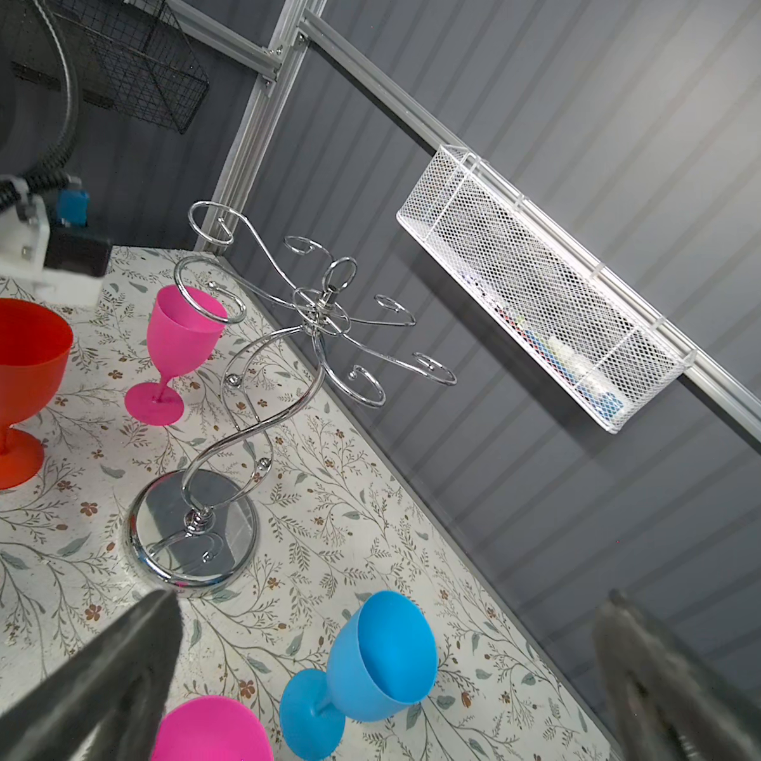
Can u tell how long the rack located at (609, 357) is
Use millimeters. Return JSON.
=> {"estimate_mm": 380}
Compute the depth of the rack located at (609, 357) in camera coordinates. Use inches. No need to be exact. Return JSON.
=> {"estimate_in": 19}
